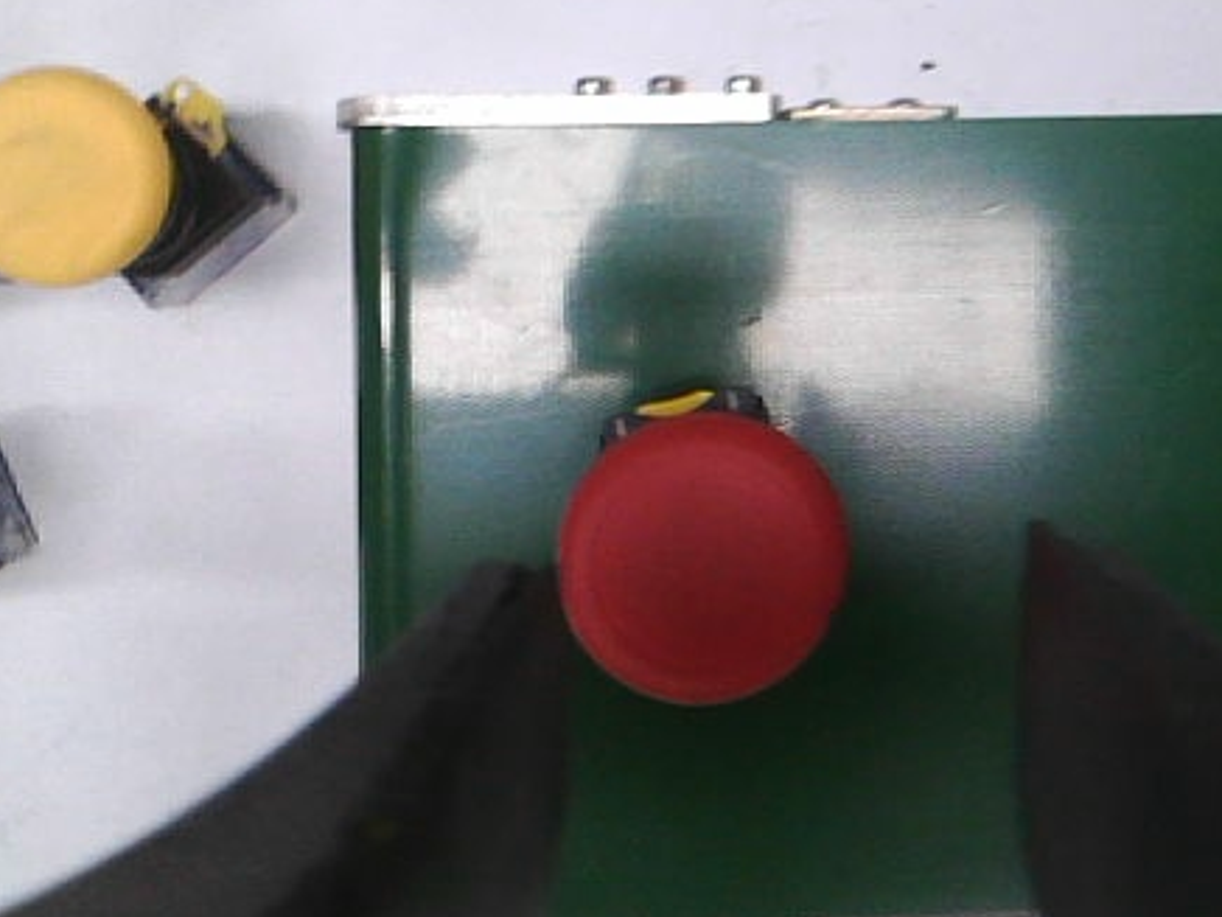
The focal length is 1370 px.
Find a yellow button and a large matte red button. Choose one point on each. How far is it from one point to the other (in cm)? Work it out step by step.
Yellow button: pixel (60, 172), depth ≈ 24.0 cm
Large matte red button: pixel (707, 528), depth ≈ 17.9 cm
Gap in the image plane ≈ 12.7 cm
Depth gap = 24.0 - 17.9 = 6.1 cm
Distance = √(gap in the image plane² + depth gap²) = √(12.7² + 6.1²) = 14.1 cm
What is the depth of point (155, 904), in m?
0.066
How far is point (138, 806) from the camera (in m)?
0.315
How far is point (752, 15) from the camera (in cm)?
31.9
